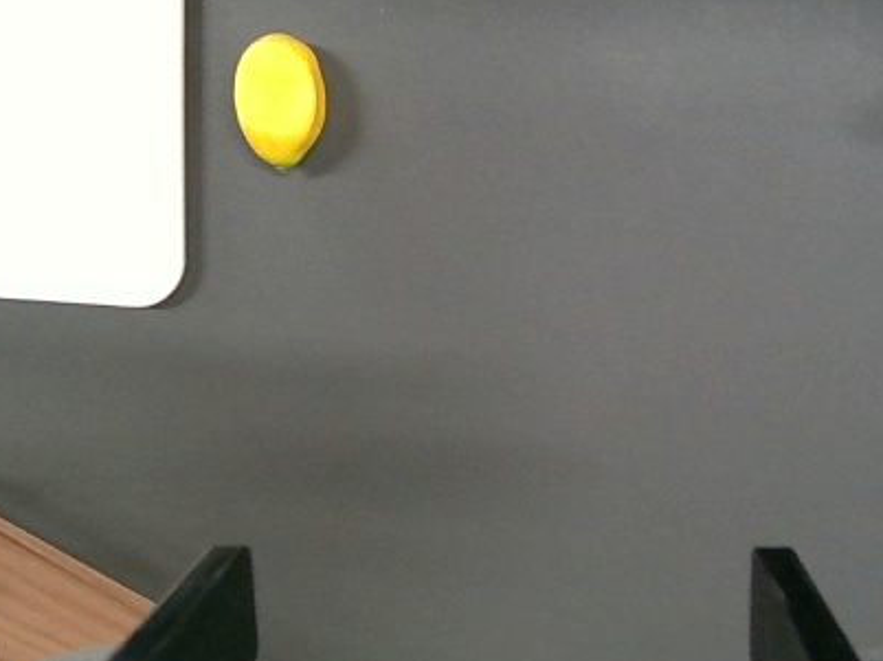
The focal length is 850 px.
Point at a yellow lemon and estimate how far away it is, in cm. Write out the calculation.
Position in the image: (280, 86)
Opposite edges: (280, 34), (280, 170)
Size in pixels = 170 - 34 = 136 px
Physical size ≈ 8.8 cm
Distance = focal length · physical size / size in pixels = 850 · 8.8 / 136 = 55.0 cm
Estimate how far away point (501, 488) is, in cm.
61.9
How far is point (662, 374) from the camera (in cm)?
60.5
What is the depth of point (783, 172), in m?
0.583
